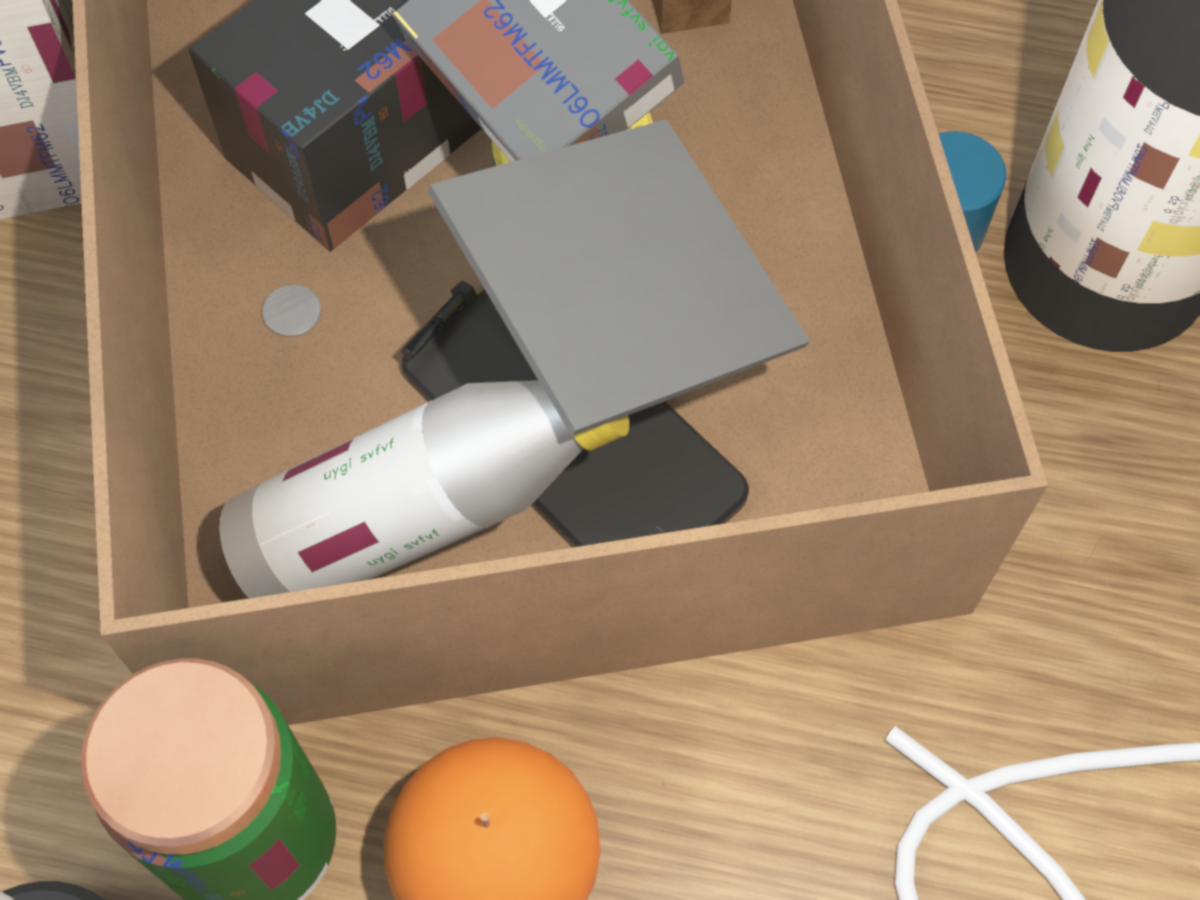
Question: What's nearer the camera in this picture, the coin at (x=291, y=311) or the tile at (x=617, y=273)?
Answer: tile

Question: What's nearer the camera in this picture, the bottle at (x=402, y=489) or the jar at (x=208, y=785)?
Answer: jar

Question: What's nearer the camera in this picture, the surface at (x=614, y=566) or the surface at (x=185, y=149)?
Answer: surface at (x=614, y=566)

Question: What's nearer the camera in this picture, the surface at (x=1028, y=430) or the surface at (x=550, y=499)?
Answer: surface at (x=1028, y=430)

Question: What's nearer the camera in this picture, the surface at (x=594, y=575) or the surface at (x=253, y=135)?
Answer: surface at (x=594, y=575)

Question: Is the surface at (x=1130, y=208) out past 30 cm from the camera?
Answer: yes

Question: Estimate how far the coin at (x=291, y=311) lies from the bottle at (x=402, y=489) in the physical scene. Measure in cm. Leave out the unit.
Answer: 14.9

